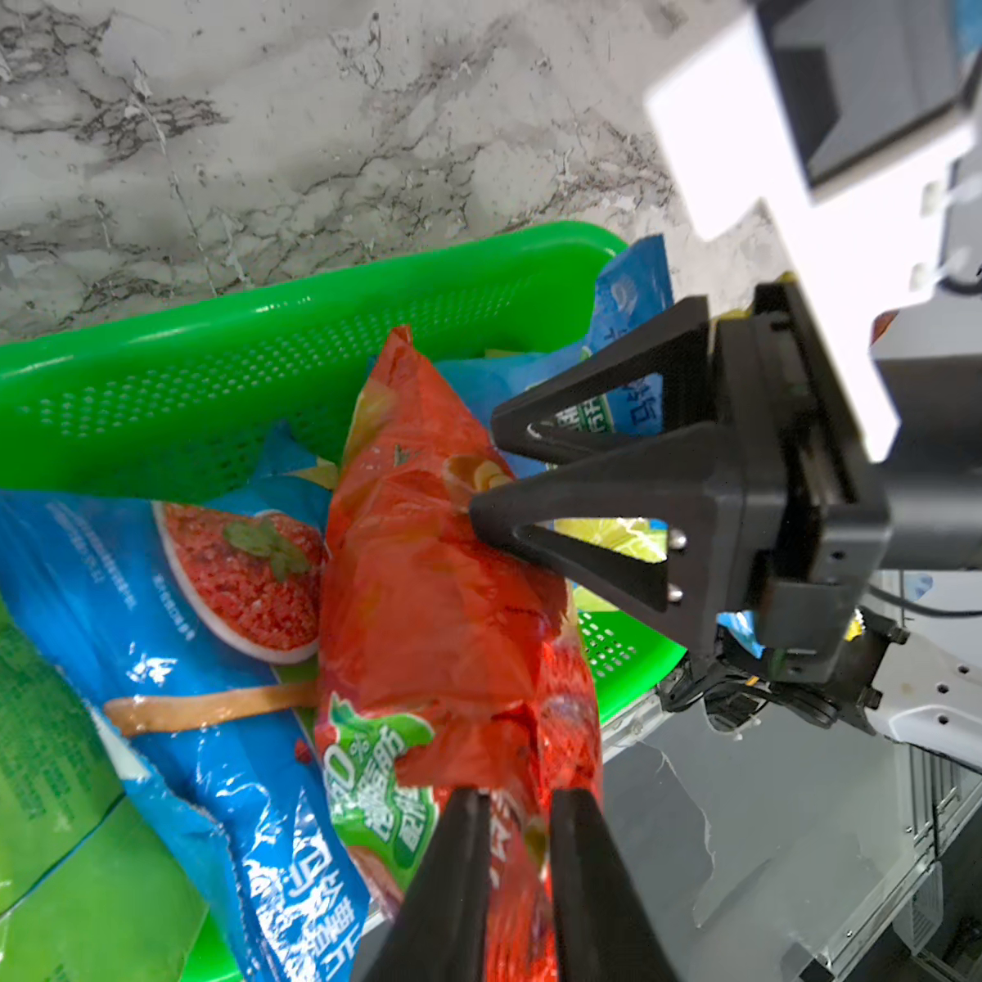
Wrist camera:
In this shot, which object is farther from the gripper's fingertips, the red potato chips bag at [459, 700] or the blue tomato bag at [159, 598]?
The blue tomato bag
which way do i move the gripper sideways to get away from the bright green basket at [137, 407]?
Right
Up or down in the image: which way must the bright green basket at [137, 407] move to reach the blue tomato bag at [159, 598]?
Down
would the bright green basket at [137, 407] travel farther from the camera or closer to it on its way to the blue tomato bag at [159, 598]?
Closer
